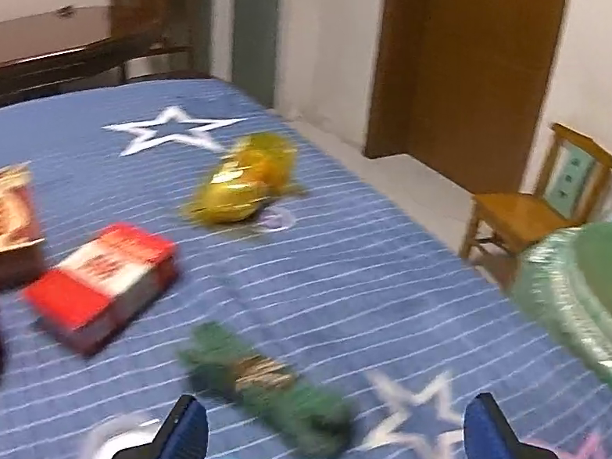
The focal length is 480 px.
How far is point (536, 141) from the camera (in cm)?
137.8
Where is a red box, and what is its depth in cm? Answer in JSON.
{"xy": [86, 297], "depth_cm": 23.2}
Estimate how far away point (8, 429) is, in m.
0.182
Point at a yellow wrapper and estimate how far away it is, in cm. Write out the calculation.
Position in the image: (255, 170)
Endpoints: (221, 163), (267, 202)
Apparent size = sqrt((267 - 221)^2 + (202 - 163)^2) = 60 px
True size ≈ 4.5 cm
Depth = focal length * true size / apparent size = 480 * 4.5 / 60 = 36.0 cm
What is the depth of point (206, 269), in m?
0.292
